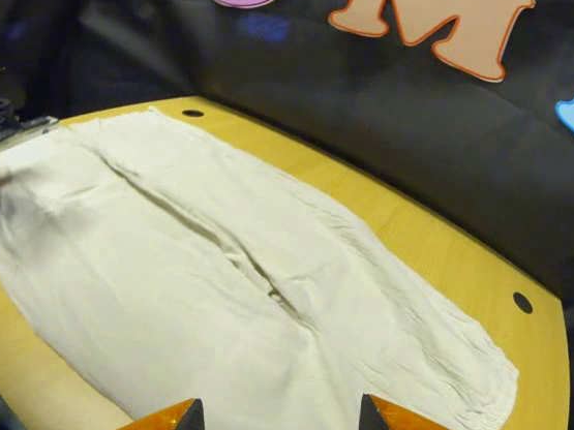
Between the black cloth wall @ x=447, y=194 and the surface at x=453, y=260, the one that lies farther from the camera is the black cloth wall @ x=447, y=194.
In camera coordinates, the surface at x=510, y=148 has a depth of 19.9 in.
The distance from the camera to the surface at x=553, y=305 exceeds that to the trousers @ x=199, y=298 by 9.0 in.
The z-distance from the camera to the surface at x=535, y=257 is 21.9 in.
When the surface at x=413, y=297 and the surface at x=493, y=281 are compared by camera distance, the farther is the surface at x=493, y=281.
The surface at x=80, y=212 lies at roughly 13.8 in from the camera.
